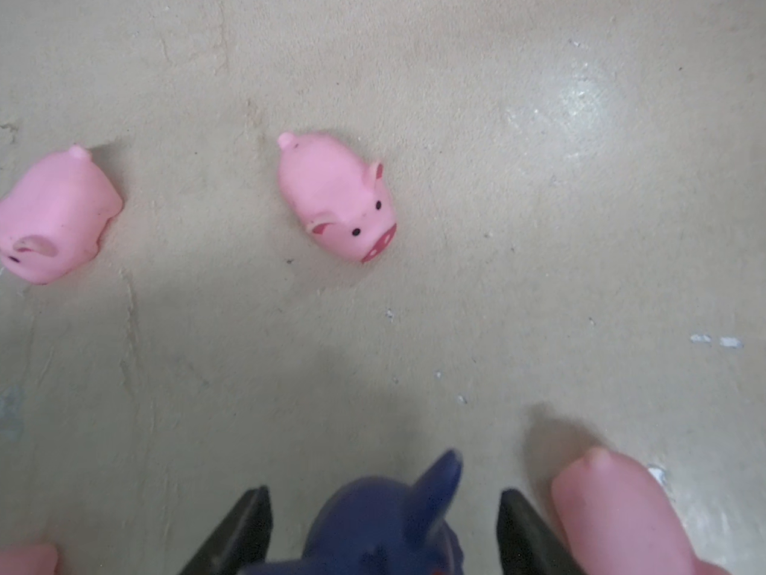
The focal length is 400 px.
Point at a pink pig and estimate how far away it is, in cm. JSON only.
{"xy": [336, 194], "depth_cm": 13.3}
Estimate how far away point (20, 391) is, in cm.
15.1
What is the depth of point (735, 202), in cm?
14.7
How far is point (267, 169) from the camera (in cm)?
16.5
